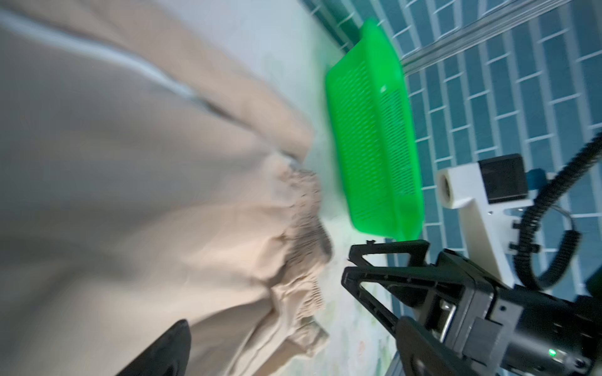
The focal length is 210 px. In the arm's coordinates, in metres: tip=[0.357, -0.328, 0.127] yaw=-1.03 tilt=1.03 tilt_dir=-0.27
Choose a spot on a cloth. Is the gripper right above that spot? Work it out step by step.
Cloth: at (132, 179)
Spot straight below the gripper: (176, 290)
Offset right in the image ≈ -0.037 m
Offset up in the image ≈ 0.077 m
Image right, in the arm's axes = (cos(yaw), sin(yaw)) = (cos(-1.03), sin(-1.03)) = (0.515, -0.857)
Image up, in the arm's axes = (-sin(yaw), cos(yaw)) = (0.857, 0.515)
Move = offset right × image right + offset up × image up = -0.037 × (0.515, -0.857) + 0.077 × (0.857, 0.515) = (0.047, 0.071) m
New position = tip + move = (0.357, -0.328) + (0.047, 0.071) = (0.404, -0.257) m
Length of the move = √(0.047² + 0.071²) = 0.085 m
Lined up (within 0.02 m)? 0.085 ≥ 0.02, so no
